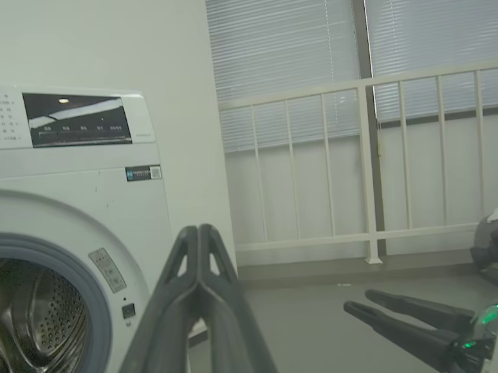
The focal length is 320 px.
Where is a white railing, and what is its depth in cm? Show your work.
Location: (363, 85)
Opposite edges: (417, 70), (439, 234)
Span in the image = √((439 − 417)² + (234 − 70)²) = 165 px
True span ≈ 91.9 cm
Depth = focal length × true span ÷ span in the image = 320 × 91.9 ÷ 165 = 178.2 cm
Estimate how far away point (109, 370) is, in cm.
52.9
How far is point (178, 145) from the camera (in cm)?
128.5
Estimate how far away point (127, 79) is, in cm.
111.0
